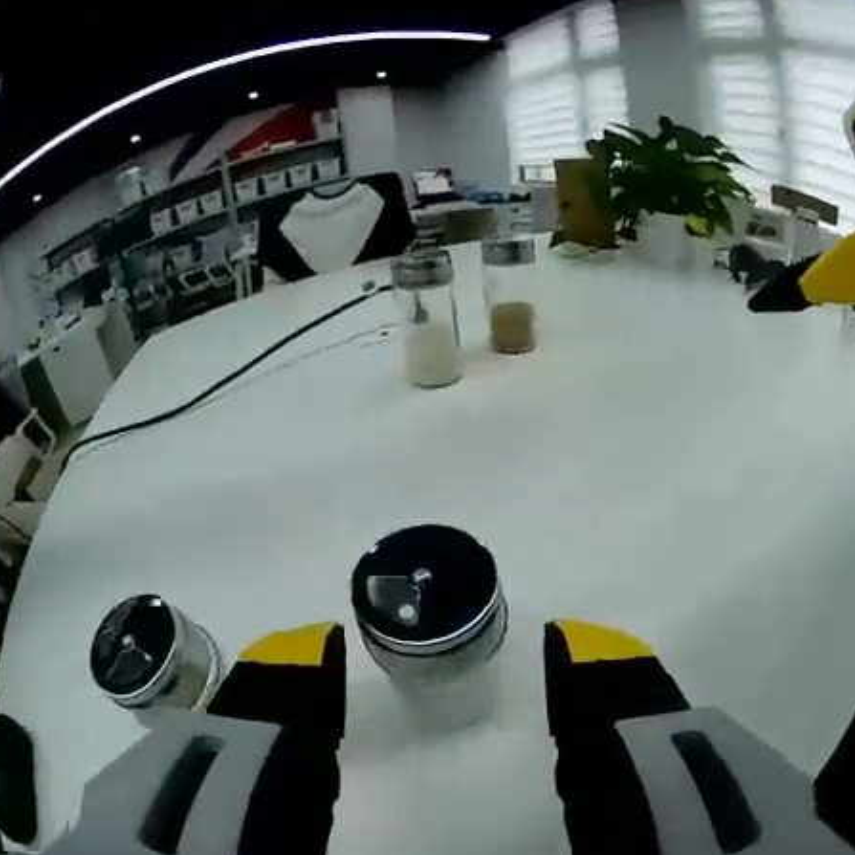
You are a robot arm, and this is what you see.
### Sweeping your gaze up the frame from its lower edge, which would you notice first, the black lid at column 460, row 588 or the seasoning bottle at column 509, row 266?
the black lid

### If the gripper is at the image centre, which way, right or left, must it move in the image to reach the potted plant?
right

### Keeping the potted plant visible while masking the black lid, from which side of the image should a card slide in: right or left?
left

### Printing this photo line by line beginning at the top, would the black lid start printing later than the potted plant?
yes

